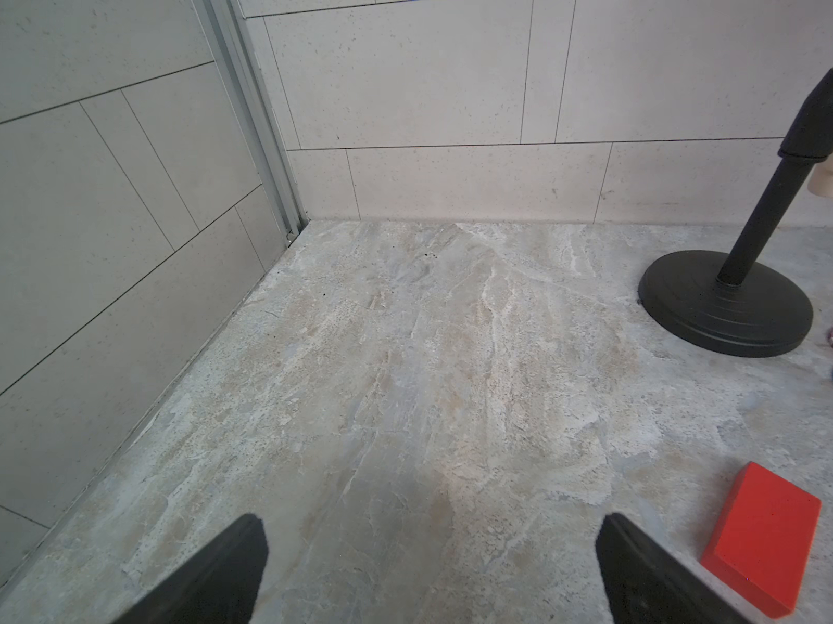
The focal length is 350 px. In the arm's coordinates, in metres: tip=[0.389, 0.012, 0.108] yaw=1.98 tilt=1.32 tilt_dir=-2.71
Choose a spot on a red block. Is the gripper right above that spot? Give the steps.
Red block: pixel (765, 529)
Where the gripper would land: (450, 615)
Error right in the image ≈ 0.147 m
Error up in the image ≈ 0.025 m
Image right, in the arm's axes = (cos(yaw), sin(yaw)) = (cos(1.98), sin(1.98)) = (-0.398, 0.917)
Image up, in the arm's axes = (-sin(yaw), cos(yaw)) = (-0.917, -0.398)
Move = error right · image right + error up · image up = 0.147 · (-0.398, 0.917) + 0.025 · (-0.917, -0.398) = (-0.081, 0.125) m
Goal = tip + move = (0.389, 0.012) + (-0.081, 0.125) = (0.308, 0.137) m
Length of the move = √((-0.081)² + 0.125²) = 0.149 m
Lined up (within 0.02 m)? 0.149 ≥ 0.02, so no
